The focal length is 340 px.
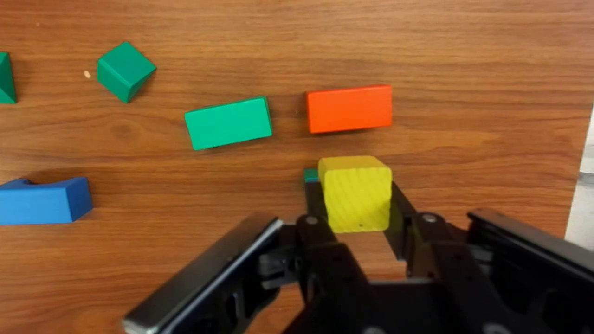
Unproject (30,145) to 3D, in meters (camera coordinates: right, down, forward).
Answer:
(-0.220, -0.019, 0.282)

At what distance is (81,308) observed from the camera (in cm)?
32.5

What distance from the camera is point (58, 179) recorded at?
291mm

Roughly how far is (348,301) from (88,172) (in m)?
0.284

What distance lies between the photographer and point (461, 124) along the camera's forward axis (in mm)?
280

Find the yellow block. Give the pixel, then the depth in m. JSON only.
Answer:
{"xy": [357, 197], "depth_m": 0.154}

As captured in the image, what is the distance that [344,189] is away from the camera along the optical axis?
0.153 m

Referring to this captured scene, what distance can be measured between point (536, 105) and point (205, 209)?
288 millimetres

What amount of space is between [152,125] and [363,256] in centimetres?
21.5

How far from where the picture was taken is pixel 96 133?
0.280 metres

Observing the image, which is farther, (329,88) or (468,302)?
(329,88)

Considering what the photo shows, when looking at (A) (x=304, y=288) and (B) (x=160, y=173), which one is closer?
(A) (x=304, y=288)

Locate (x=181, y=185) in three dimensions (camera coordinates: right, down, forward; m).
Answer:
(-0.099, 0.015, 0.293)

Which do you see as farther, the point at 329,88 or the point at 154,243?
the point at 154,243

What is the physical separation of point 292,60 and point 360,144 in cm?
8.8

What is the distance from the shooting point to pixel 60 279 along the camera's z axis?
31.7cm

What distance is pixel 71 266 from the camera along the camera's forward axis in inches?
12.33

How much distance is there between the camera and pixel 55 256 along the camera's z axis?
310mm
